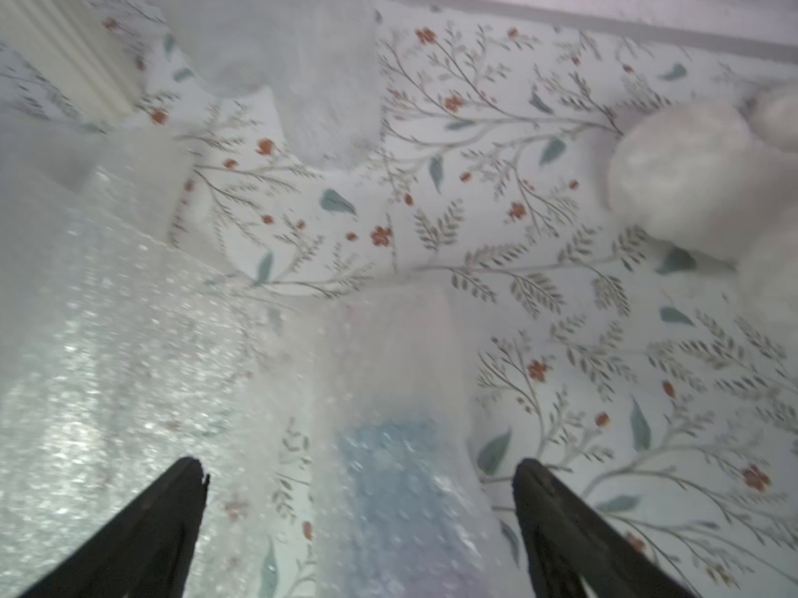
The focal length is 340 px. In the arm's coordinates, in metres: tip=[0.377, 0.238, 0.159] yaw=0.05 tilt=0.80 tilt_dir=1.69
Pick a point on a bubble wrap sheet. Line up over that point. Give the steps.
Bubble wrap sheet: pixel (74, 358)
Going straight down, the gripper lands at: (373, 442)
Gap right in the picture ≈ -0.221 m
Gap up in the picture ≈ 0.049 m
Picture right, in the arm's axes = (cos(yaw), sin(yaw)) = (cos(0.05), sin(0.05)) = (0.999, 0.050)
Picture up, in the arm's axes = (-sin(yaw), cos(yaw)) = (-0.050, 0.999)
Move = gap right × picture right + gap up × picture up = -0.221 × (0.999, 0.050) + 0.049 × (-0.050, 0.999) = (-0.223, 0.038) m
New position = tip + move = (0.377, 0.238) + (-0.223, 0.038) = (0.154, 0.276) m
Distance to move = √((-0.223)² + 0.038²) = 0.226 m
Lined up to begin with (within 0.02 m)? 0.226 ≥ 0.02, so no
